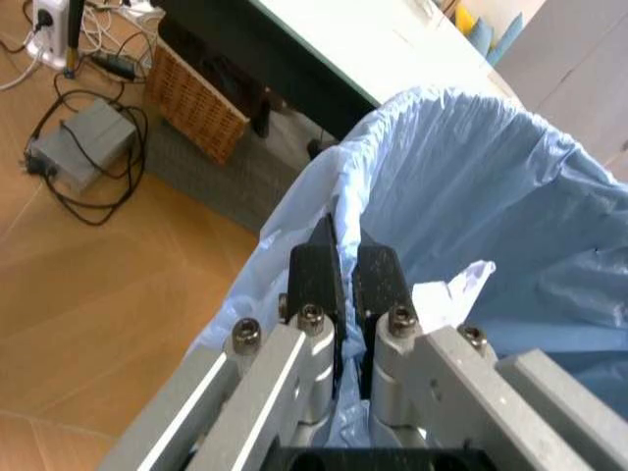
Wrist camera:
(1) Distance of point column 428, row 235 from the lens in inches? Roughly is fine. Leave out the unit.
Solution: 9
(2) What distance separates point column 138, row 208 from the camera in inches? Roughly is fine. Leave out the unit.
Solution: 38
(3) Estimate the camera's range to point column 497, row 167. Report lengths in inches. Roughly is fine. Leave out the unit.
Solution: 8
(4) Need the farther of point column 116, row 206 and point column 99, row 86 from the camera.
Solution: point column 99, row 86
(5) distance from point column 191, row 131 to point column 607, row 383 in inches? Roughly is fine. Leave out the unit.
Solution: 41
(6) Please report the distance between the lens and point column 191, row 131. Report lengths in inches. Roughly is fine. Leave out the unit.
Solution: 40
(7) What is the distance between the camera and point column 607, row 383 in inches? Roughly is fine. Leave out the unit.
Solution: 8
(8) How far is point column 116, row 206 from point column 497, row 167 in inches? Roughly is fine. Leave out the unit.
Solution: 39
